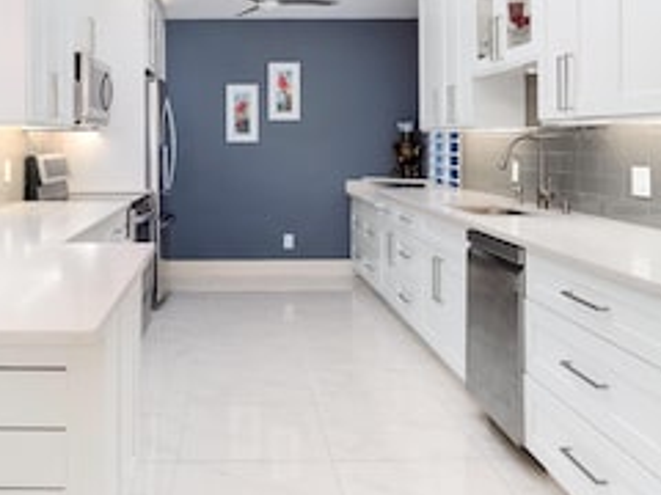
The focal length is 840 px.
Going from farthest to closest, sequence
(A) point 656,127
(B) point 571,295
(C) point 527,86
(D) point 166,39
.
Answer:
(D) point 166,39 → (C) point 527,86 → (A) point 656,127 → (B) point 571,295

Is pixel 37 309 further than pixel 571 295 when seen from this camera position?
No

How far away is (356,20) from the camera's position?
7.58 meters

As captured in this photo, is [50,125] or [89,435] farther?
[50,125]

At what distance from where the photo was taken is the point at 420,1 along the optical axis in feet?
21.2

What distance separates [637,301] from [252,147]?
18.1 feet

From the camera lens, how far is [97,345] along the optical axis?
1.96 metres

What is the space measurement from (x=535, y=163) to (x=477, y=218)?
1.04 meters

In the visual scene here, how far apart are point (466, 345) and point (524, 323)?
855mm

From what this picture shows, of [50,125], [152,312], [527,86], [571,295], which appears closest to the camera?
[571,295]

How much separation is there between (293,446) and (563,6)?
2167 mm

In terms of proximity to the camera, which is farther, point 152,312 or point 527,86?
point 152,312

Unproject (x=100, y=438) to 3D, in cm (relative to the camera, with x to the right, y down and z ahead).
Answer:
(-54, 44, 198)

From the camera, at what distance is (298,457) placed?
3.49 metres

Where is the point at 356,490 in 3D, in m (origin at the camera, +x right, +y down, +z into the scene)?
(0.08, 0.86, 3.19)

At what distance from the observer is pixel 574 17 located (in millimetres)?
3476

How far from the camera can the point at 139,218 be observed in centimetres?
540

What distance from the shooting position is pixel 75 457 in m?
1.97

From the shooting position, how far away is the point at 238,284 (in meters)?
7.46

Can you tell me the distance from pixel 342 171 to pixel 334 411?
3.92m

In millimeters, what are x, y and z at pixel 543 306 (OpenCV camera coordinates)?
(742, 193, 3133)

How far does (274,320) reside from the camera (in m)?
6.08

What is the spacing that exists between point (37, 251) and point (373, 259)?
4.26 m
